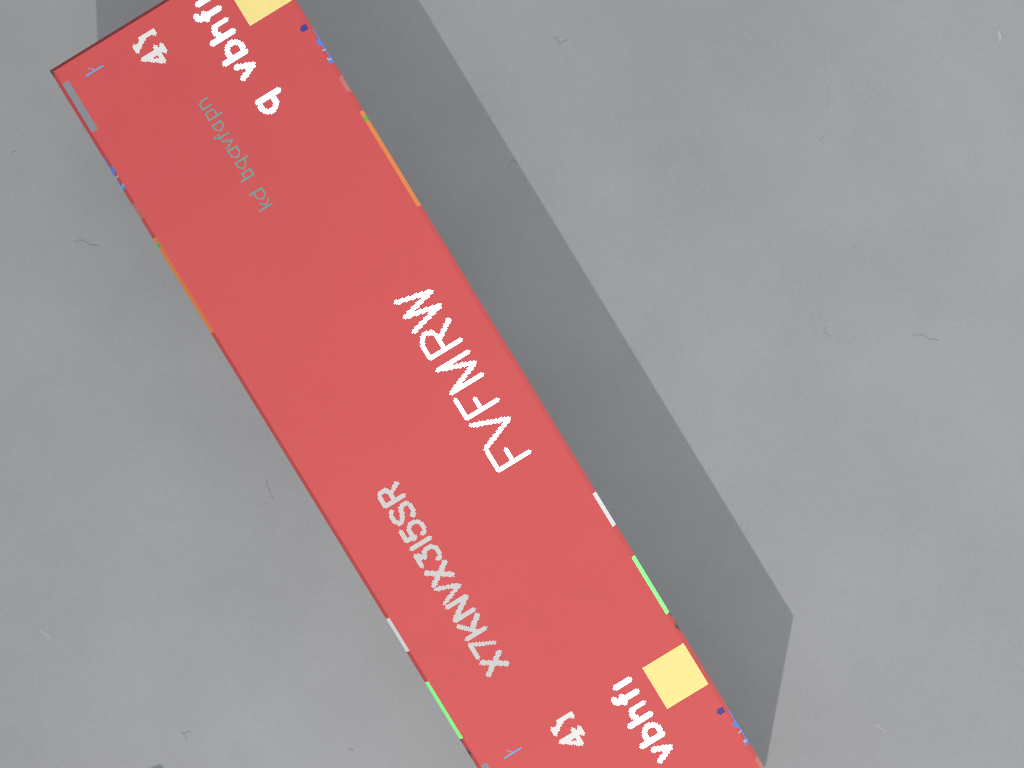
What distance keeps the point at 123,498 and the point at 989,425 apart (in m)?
0.18

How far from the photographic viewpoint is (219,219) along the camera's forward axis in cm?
29.3

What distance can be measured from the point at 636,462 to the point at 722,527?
0.076 feet

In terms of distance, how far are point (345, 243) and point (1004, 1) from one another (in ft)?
0.49

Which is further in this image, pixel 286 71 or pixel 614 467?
pixel 614 467

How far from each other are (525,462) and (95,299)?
10.3 cm

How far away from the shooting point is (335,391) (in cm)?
29.3

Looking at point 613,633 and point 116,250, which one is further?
point 116,250

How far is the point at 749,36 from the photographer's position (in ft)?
1.08

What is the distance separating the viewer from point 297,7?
292 mm

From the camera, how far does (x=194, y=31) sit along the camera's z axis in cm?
29.2

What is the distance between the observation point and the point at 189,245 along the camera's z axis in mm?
293

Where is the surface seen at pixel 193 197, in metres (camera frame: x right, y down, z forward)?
(-0.060, -0.035, 0.293)

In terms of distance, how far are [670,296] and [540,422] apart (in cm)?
5.3

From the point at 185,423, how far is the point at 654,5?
0.439 feet

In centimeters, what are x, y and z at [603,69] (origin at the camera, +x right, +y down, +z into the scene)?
(1.9, -6.7, 32.8)

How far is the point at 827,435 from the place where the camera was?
330 mm

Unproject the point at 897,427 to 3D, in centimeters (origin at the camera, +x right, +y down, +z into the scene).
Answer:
(8.2, 0.9, 33.0)

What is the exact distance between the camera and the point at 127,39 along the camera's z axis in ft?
0.96

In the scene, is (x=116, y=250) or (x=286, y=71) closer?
(x=286, y=71)

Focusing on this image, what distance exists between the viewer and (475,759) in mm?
295
